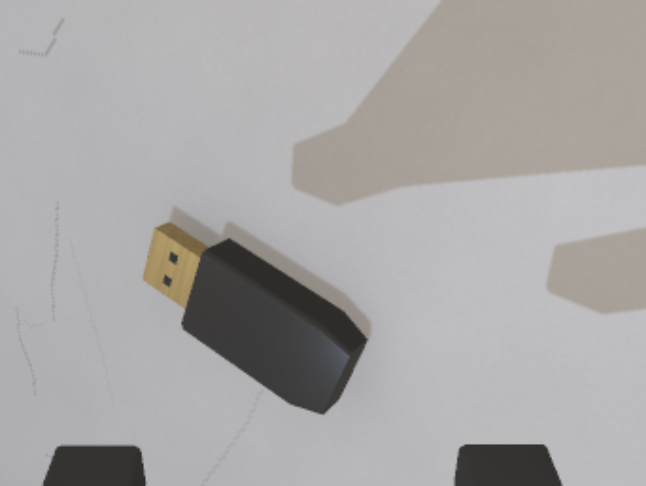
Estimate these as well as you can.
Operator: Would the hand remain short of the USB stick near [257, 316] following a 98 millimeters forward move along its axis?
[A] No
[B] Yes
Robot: A
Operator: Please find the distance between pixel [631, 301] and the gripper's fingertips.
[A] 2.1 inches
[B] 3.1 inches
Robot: A
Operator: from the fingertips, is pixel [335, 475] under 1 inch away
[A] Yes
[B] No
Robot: B
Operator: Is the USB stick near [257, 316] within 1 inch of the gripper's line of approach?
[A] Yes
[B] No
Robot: A
